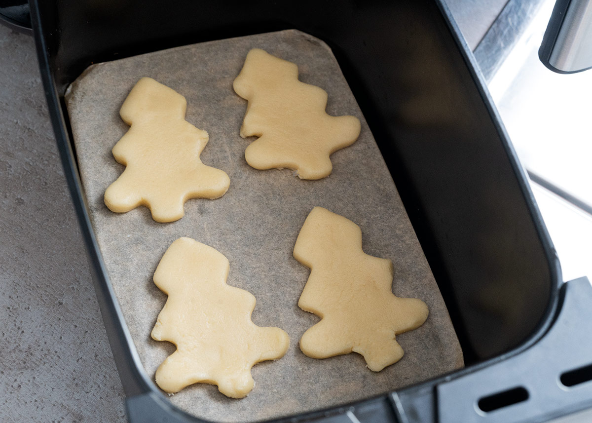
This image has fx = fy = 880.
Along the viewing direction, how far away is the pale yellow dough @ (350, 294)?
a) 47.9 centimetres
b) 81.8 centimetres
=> a
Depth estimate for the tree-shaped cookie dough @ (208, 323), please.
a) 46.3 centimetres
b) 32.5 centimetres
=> a
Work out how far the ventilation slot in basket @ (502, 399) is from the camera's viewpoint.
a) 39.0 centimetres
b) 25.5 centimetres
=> a
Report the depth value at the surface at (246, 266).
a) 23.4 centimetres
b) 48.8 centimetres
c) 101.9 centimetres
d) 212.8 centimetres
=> b
